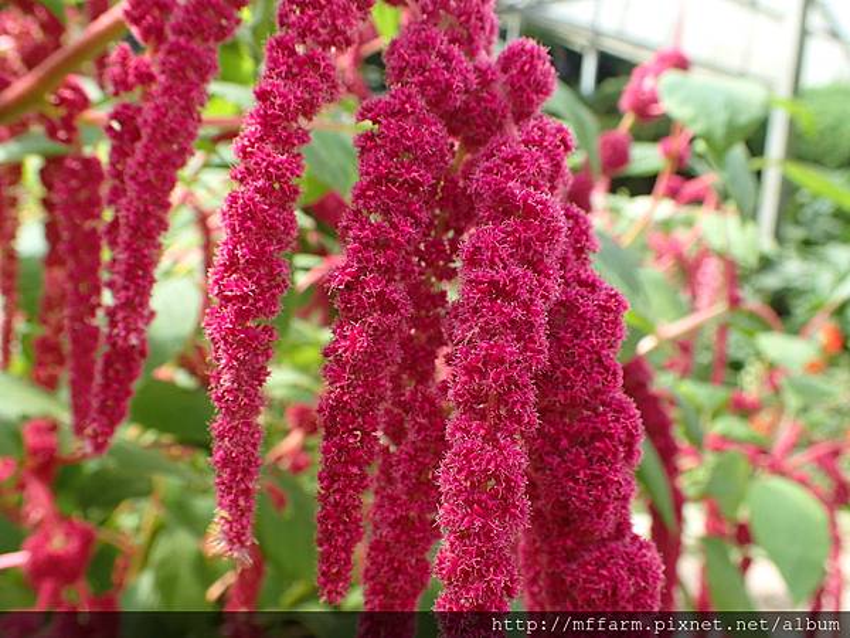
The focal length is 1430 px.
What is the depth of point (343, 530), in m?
0.410
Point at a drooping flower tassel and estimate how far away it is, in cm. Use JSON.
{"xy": [373, 311], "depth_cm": 40.8}
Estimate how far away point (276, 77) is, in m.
0.413
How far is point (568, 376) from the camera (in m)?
0.429
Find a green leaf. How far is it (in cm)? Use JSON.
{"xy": [791, 532], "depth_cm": 82.7}
